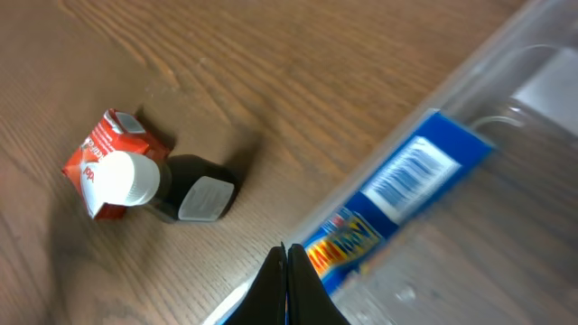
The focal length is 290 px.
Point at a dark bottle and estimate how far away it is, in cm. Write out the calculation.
Location: (187, 186)
Opposite edges: (165, 220), (168, 158)
Size in the image = √((168 − 165)² + (220 − 158)²) = 62 px
Actual size ≈ 4.3 cm
Depth = focal length × actual size ÷ size in the image = 290 × 4.3 ÷ 62 = 20.1 cm
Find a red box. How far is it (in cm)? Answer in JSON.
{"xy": [119, 134], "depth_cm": 26.9}
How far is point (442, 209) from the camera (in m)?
0.205
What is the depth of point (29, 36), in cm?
41.0
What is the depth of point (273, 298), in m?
0.060
